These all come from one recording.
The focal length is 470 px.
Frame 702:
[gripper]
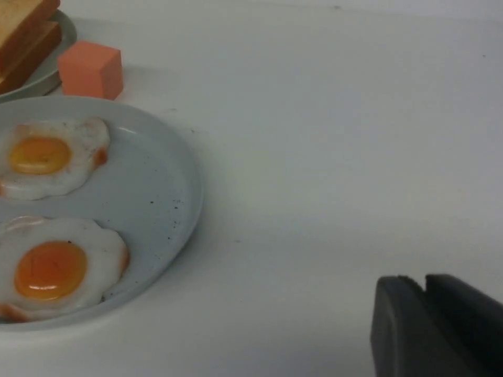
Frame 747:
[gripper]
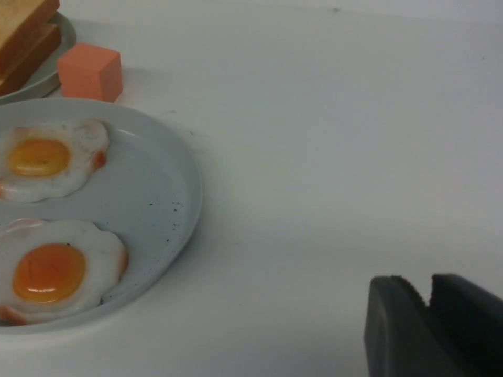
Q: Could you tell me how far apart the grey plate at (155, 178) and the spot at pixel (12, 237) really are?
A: About 95 mm, straight-line.
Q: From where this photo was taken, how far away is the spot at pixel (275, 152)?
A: Somewhere near 355 mm.
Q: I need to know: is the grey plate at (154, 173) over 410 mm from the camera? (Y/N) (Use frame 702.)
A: N
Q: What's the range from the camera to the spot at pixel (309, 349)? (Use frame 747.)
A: 244 mm from the camera.
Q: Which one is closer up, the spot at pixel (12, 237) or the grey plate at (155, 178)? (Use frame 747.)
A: The spot at pixel (12, 237) is the nearer one.
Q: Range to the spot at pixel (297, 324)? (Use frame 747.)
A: Around 254 mm.
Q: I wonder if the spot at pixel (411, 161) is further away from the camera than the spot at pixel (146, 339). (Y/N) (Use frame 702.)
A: Y
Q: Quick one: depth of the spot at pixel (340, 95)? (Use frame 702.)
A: 417 mm.
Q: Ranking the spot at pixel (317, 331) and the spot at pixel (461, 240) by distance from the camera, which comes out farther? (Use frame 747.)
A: My answer is the spot at pixel (461, 240).
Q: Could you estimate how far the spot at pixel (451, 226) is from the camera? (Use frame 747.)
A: 319 mm or so.
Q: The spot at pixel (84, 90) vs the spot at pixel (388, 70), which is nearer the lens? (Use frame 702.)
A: The spot at pixel (84, 90) sits closer.
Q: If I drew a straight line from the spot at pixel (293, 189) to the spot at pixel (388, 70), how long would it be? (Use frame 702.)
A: I'd say 197 mm.
